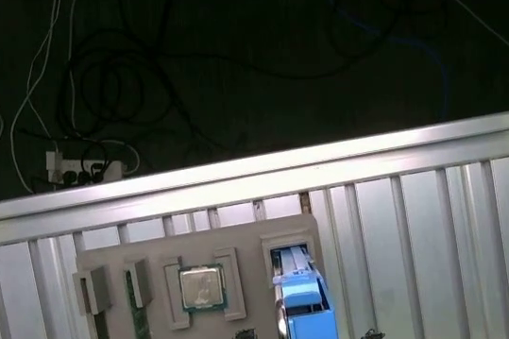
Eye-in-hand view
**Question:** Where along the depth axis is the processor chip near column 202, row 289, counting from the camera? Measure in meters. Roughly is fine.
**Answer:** 0.30 m

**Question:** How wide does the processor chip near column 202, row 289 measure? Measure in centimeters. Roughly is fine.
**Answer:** 3 cm

